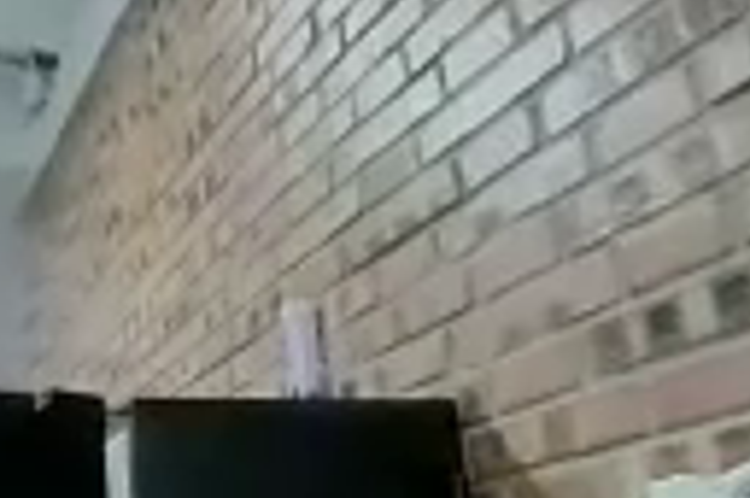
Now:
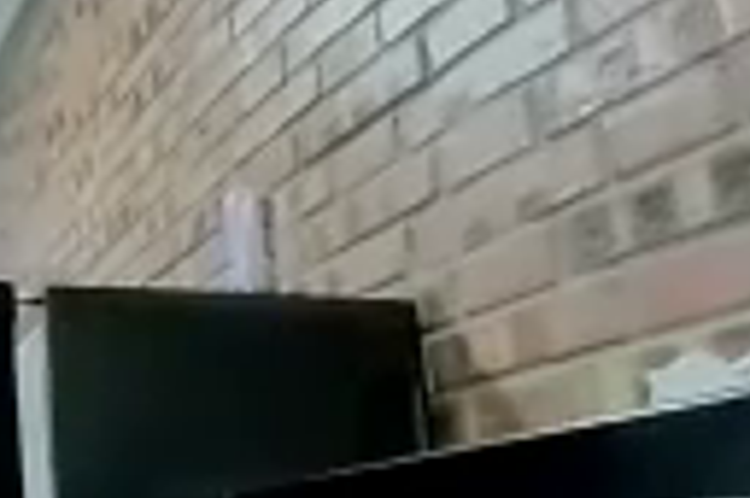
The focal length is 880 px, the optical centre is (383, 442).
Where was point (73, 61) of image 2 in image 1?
[128, 161]
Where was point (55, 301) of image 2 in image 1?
[139, 411]
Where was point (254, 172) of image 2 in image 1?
[305, 276]
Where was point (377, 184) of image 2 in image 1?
[419, 291]
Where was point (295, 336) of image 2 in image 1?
[352, 439]
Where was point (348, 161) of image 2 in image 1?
[392, 269]
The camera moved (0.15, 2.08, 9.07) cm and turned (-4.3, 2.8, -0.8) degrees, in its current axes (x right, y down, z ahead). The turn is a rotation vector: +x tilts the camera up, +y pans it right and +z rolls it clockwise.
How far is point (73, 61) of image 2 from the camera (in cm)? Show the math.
Same point in image 1: (128, 161)
Lens distortion: too large to triangulate
Depth ≈ 177.3 cm
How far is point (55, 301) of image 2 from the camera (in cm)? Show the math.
Same point in image 1: (139, 411)
Lens distortion: too large to triangulate
Depth ≈ 62.4 cm
